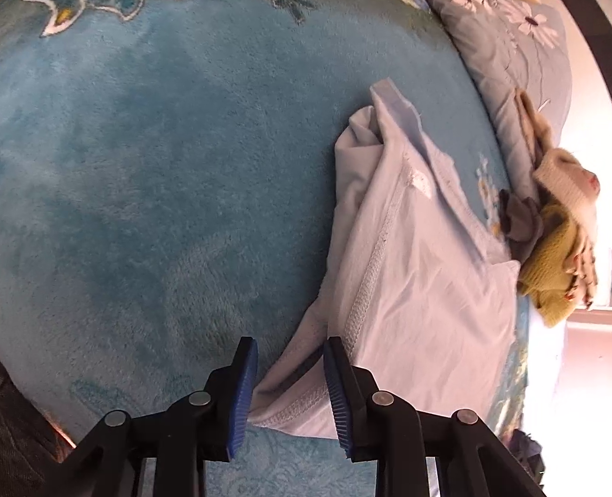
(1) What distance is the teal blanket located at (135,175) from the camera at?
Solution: around 10.5 cm
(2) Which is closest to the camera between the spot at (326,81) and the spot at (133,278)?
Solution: the spot at (133,278)
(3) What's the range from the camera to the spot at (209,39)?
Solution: around 12.6 cm
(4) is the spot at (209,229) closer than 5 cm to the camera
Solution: no
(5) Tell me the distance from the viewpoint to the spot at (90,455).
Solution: around 4.0 cm
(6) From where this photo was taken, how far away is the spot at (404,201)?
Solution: around 16.0 cm
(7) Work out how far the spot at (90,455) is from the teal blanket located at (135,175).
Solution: around 10.8 cm
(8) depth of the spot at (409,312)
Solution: around 18.3 cm
